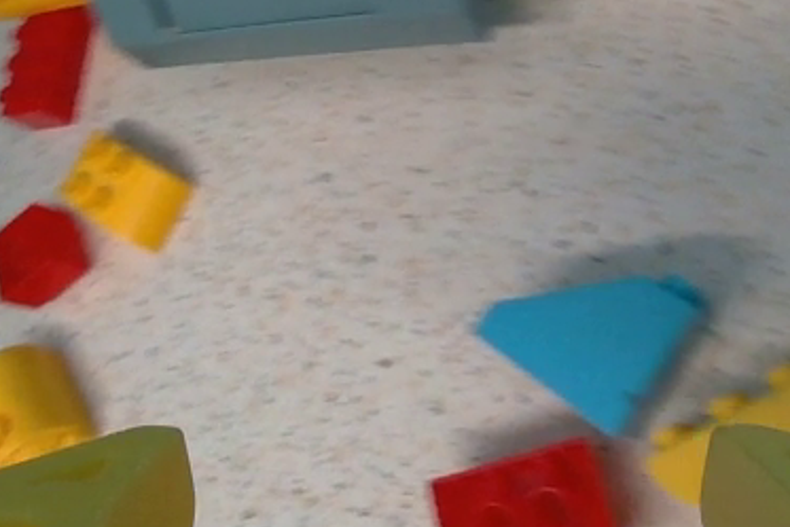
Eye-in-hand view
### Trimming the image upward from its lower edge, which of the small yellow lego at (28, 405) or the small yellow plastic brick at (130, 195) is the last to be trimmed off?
the small yellow plastic brick

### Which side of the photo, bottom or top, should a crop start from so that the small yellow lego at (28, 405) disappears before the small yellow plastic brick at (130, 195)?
bottom

